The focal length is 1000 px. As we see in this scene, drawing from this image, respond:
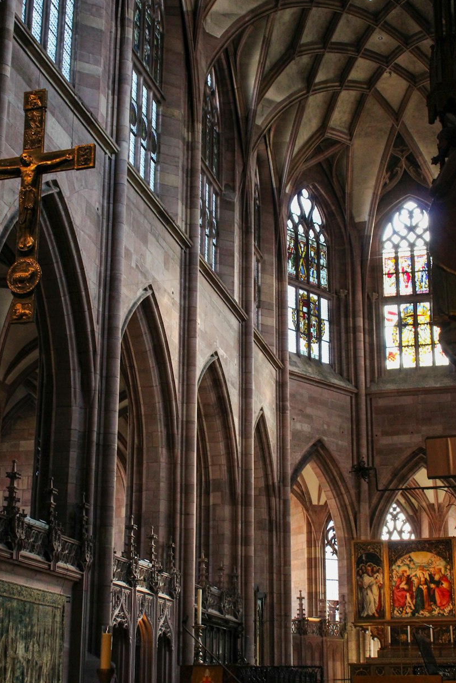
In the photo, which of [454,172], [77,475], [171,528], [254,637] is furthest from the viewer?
[254,637]

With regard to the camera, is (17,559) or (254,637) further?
(254,637)

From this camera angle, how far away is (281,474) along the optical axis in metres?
28.5

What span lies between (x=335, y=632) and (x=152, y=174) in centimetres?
1696

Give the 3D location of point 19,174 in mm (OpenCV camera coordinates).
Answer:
(-1790, -1433, 8601)

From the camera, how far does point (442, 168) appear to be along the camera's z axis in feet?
39.9

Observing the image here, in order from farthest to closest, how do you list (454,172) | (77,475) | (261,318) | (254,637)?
(261,318), (254,637), (77,475), (454,172)

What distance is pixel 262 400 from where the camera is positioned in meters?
27.4

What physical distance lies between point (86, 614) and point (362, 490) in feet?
57.3

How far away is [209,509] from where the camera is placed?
2414 centimetres

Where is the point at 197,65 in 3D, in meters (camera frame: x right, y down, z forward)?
(-0.69, -6.33, 23.01)

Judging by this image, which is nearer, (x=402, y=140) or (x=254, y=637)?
(x=254, y=637)

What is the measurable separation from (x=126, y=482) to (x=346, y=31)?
15068 millimetres

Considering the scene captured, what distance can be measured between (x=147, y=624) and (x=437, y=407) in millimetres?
16096

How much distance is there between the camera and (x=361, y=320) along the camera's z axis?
3294 centimetres

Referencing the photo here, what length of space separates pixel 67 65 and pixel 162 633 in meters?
10.3

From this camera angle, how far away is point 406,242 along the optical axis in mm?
33809

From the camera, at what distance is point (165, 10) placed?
73.8 ft

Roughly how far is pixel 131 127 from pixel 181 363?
4872 millimetres

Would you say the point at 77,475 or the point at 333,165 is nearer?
the point at 77,475

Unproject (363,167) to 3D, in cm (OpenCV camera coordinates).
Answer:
(451, -581, 3341)

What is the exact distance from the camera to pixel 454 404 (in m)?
31.2

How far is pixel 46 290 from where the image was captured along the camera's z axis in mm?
15739
